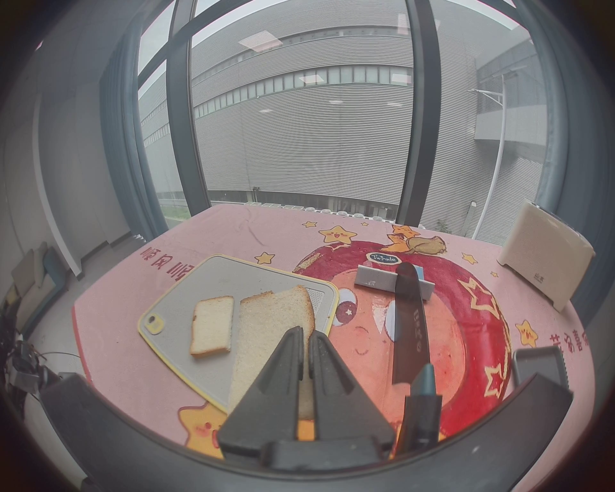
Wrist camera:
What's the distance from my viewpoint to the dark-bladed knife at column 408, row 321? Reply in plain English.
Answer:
From the lens, the dark-bladed knife at column 408, row 321 is about 14.6 centimeters away.
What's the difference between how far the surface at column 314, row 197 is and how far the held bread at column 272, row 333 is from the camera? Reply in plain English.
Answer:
The front-to-back separation from the held bread at column 272, row 333 back to the surface at column 314, row 197 is 83.0 centimeters.
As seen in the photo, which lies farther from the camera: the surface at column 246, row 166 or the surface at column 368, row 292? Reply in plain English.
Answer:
Comparing the surface at column 246, row 166 with the surface at column 368, row 292, the object at greater depth is the surface at column 246, row 166.
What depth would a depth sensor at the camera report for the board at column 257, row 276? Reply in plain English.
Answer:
Measured from the camera, the board at column 257, row 276 is 25.9 centimeters away.
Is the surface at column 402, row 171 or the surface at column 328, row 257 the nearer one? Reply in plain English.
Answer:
Of the two, the surface at column 402, row 171 and the surface at column 328, row 257, the one nearest the camera is the surface at column 328, row 257.
